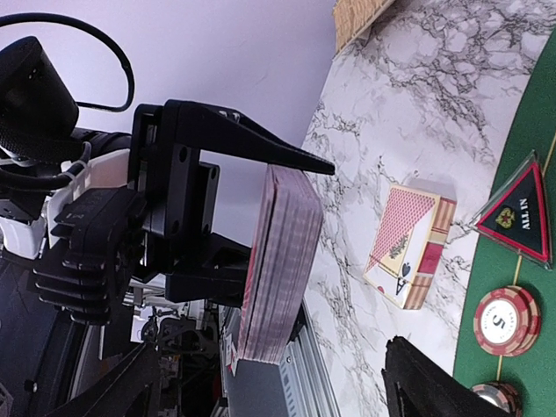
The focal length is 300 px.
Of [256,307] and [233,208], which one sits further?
[233,208]

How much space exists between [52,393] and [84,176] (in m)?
4.706

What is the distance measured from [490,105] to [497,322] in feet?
0.495

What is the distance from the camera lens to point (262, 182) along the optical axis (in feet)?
2.123

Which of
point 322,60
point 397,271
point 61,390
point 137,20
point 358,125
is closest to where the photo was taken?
point 397,271

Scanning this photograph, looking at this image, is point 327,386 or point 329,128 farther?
point 329,128

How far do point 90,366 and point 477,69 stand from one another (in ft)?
16.036

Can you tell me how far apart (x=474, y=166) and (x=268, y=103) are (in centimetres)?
42.7

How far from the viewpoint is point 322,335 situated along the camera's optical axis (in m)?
0.347

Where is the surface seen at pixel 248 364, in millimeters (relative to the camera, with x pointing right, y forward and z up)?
(-63, 596, -339)

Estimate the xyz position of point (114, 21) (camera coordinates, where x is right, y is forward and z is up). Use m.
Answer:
(-0.284, 0.405, 0.327)

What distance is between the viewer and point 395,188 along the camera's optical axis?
250 mm

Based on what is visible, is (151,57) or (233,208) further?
(233,208)

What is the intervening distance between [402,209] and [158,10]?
49.0 cm

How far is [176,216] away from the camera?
15.3 cm

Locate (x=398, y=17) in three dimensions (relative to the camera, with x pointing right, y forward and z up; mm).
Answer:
(150, 302, 235)

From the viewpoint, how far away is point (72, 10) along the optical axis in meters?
0.372

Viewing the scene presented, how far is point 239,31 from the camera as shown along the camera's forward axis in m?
0.459

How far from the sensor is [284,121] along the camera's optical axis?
572mm

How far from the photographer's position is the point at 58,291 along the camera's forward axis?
0.068 metres

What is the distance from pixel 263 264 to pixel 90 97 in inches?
22.45

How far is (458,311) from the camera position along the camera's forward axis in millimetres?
179

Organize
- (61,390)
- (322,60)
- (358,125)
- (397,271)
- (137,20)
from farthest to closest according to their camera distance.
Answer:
1. (61,390)
2. (322,60)
3. (137,20)
4. (358,125)
5. (397,271)
